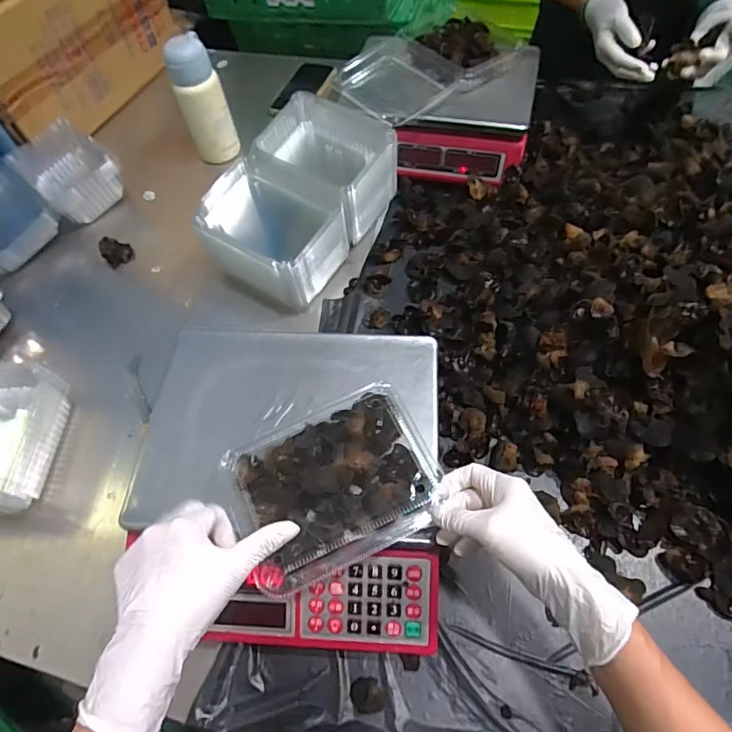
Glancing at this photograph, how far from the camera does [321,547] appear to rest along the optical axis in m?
0.40

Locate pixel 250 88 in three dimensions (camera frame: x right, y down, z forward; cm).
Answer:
(-25.9, -62.0, 108.7)

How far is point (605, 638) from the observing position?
319 mm

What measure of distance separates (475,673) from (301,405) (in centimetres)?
30.5

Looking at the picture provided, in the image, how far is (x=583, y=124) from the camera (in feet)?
2.74

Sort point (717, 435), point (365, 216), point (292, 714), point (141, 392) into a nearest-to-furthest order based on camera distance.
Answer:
point (292, 714) → point (717, 435) → point (141, 392) → point (365, 216)

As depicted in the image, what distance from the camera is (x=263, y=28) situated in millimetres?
989

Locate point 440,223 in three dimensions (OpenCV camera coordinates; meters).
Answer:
(0.113, -0.216, 0.736)

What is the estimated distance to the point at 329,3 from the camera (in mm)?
926

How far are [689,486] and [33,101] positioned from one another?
110.4cm

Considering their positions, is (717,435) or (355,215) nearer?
(717,435)

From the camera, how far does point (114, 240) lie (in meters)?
0.77

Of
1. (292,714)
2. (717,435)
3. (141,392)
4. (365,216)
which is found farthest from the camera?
(365,216)

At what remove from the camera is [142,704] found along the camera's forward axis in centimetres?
29.0

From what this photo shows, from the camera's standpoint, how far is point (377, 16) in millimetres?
911

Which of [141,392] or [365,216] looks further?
[365,216]

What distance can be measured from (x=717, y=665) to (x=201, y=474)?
51.8 cm

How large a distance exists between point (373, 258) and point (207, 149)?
37.3cm

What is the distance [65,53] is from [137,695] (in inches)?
38.66

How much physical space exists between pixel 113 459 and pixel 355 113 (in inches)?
22.37

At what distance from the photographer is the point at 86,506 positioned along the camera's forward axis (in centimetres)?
57.5

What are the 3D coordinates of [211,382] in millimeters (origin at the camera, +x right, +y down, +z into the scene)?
(-163, 17, 514)

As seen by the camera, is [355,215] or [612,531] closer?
[612,531]
